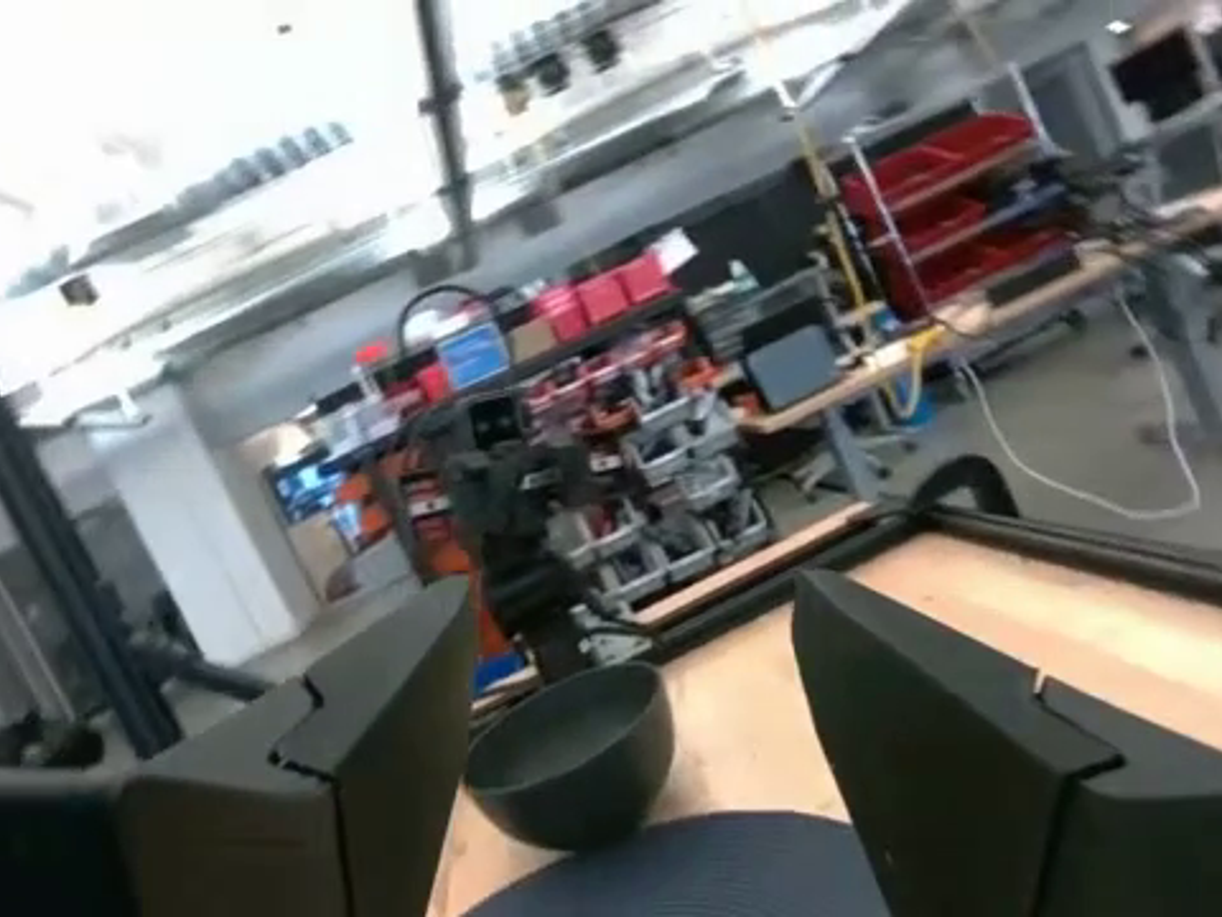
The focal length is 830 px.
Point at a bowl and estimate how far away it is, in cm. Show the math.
Pixel: (604, 767)
Endpoints: (483, 807), (670, 726)
Span in the image = √((670 - 483)² + (807 - 726)²) = 204 px
Actual span ≈ 12.4 cm
Distance from the camera = focal length × actual span / span in the image = 830 × 12.4 / 204 = 50.5 cm
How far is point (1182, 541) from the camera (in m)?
2.278
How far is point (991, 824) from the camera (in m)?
0.066
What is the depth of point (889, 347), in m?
2.472
